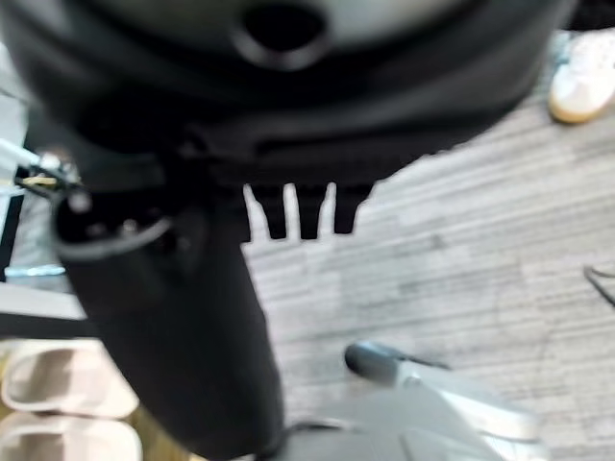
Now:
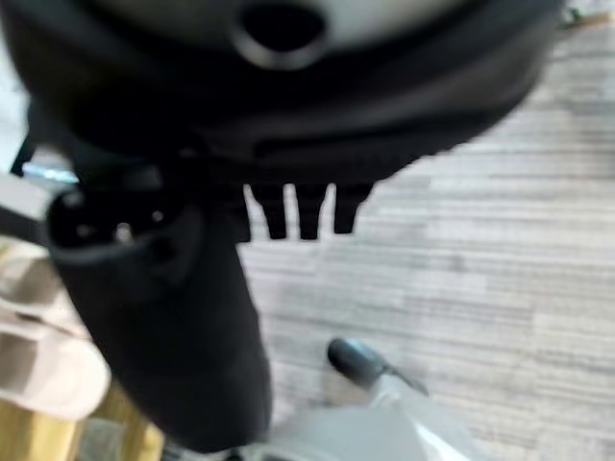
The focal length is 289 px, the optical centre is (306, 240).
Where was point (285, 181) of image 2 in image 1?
on the gripper
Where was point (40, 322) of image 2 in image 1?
[60, 414]
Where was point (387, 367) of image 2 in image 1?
[404, 357]
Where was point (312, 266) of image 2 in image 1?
[308, 285]
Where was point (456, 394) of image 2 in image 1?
[477, 364]
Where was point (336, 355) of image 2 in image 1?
[354, 361]
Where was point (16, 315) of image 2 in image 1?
[34, 414]
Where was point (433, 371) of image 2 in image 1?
[449, 348]
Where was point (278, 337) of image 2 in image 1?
[293, 362]
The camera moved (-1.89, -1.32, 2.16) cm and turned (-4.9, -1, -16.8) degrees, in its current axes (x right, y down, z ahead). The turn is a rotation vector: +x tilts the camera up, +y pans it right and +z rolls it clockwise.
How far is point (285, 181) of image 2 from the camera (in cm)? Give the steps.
Same point in image 1: it moves with the camera, so can't triangulate
Depth ~ 6.4 cm
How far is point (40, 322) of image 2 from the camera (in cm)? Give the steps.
Same point in image 1: (60, 414)
Lens distortion: small
Corrected for the turn = (60, 414) rotated by (4.9, 1, 16.8) degrees = (43, 308)
Parallax in y = 308 - 322 = -14 px
Pixels from centre = 308 - 240 = 68 px
Depth = (focal length * move down - pixels from centre * move ahead) / parallax = (289 * (-1.32) - 68 * 2.16) / (-14) = (-381.48 - 146.88) / (-14) = -528.36 / (-14) = 37.7 cm
